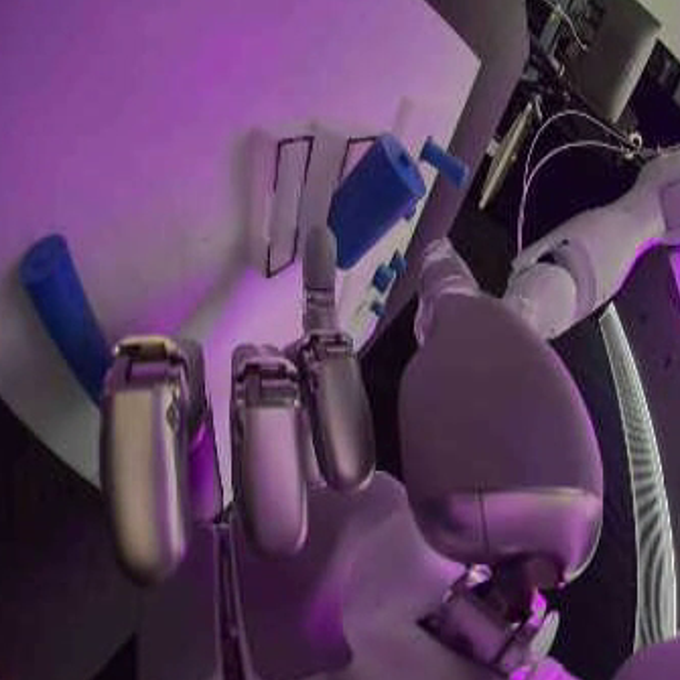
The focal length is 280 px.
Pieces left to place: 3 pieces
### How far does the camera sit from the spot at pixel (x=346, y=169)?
about 4.8 inches

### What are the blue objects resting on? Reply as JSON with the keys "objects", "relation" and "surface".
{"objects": "blue objects", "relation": "on", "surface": "pale tabletop"}

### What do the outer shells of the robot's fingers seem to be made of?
They seem to be made of smooth, shiny metal or a metallic-looking plastic.

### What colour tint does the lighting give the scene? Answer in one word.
Purple

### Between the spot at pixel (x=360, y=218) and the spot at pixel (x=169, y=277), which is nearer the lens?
the spot at pixel (x=169, y=277)

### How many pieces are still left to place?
There are 3 pieces left to place.

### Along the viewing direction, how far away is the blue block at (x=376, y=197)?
about 4.7 inches

